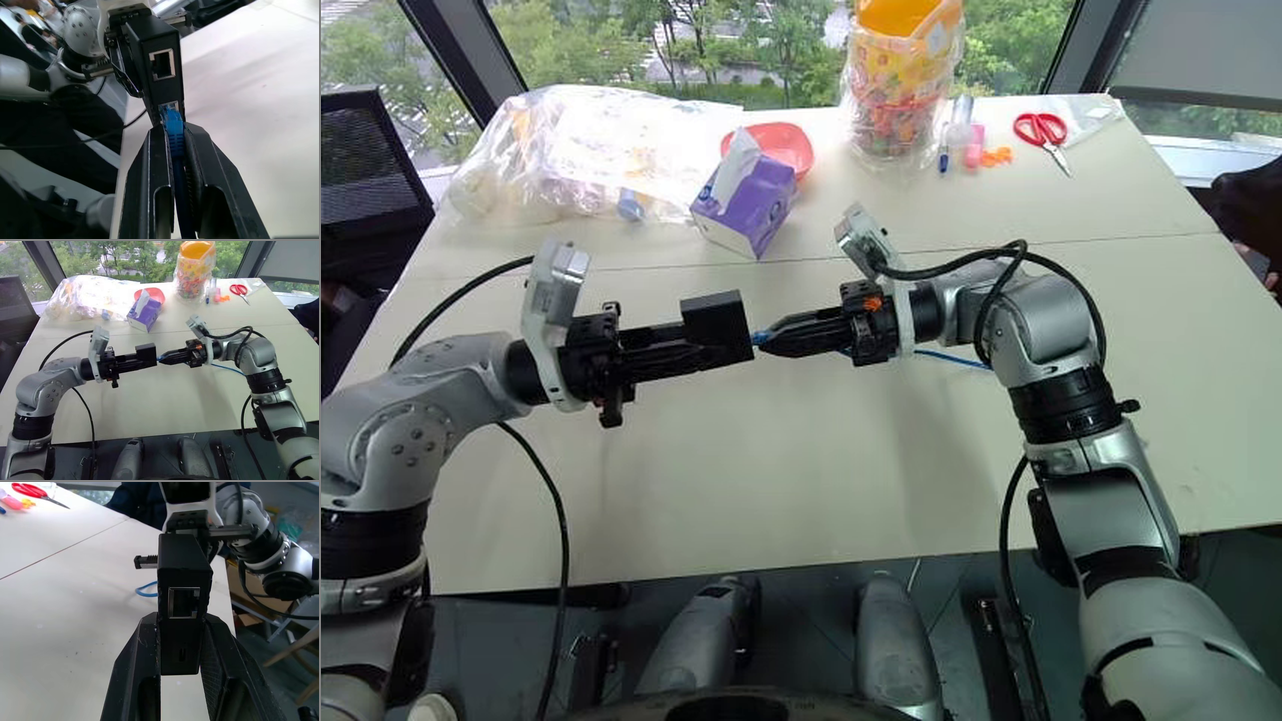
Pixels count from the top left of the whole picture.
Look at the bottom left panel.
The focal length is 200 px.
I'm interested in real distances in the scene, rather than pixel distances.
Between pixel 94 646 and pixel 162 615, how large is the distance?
0.184m

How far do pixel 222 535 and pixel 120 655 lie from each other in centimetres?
13.4

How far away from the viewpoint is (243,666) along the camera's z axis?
0.062m

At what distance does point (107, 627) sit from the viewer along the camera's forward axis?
0.884 feet

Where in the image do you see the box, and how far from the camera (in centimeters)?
(181,576), 7.6 centimeters

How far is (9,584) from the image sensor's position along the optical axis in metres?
0.266

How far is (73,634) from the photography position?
242mm

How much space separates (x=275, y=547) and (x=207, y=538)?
0.503ft

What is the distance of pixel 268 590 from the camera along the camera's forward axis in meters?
0.294

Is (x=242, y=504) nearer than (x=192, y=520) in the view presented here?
No

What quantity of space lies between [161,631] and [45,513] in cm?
52.8

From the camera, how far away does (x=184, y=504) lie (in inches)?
6.56

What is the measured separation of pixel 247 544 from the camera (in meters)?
0.259

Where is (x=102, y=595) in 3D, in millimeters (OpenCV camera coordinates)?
(-91, -11, 316)

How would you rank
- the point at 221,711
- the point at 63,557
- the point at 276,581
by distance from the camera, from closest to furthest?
the point at 221,711 < the point at 276,581 < the point at 63,557

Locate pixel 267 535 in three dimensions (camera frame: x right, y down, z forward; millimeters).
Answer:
(141, -87, 252)

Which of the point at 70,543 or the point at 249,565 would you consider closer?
the point at 249,565

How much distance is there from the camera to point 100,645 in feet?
0.801
